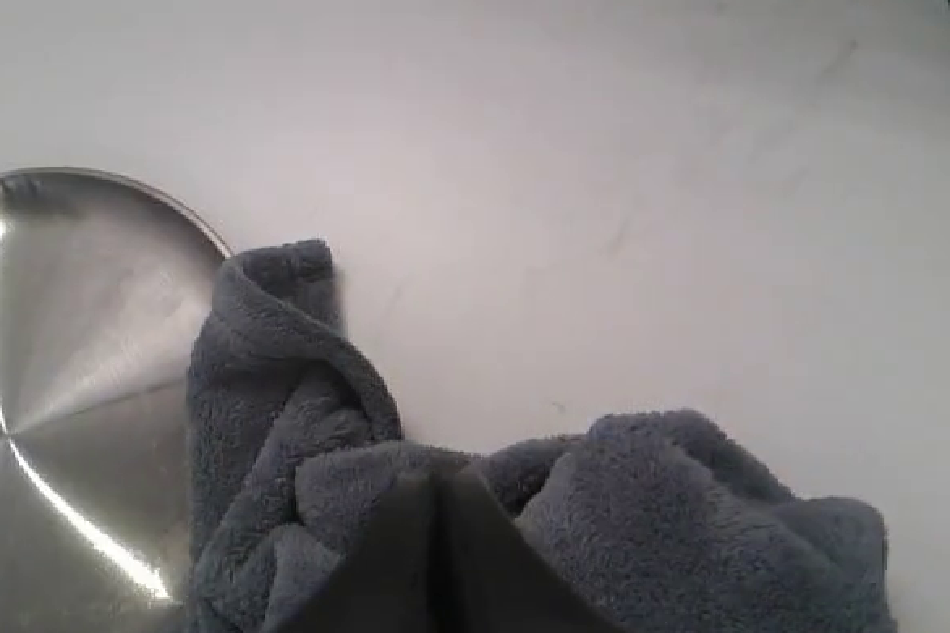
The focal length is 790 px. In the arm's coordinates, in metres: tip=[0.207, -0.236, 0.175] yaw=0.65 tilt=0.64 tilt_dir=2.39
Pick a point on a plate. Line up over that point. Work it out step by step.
Plate: at (28, 421)
Spot straight below the gripper: (497, 572)
Error right in the image: about -0.210 m
Error up in the image: about 0.066 m
Image right, in the arm's axes = (cos(yaw), sin(yaw)) = (cos(0.65), sin(0.65)) = (0.796, 0.605)
Image up, in the arm's axes = (-sin(yaw), cos(yaw)) = (-0.605, 0.796)
Move = error right * image right + error up * image up = -0.210 * (0.796, 0.605) + 0.066 * (-0.605, 0.796) = (-0.207, -0.075) m
Goal = tip + move = (0.207, -0.236) + (-0.207, -0.075) = (0.000, -0.311) m
Length of the move = sqrt((-0.207)^2 + (-0.075)^2) = 0.220 m
Lined up before moving (within 0.02 m)? 0.220 >= 0.02, so no
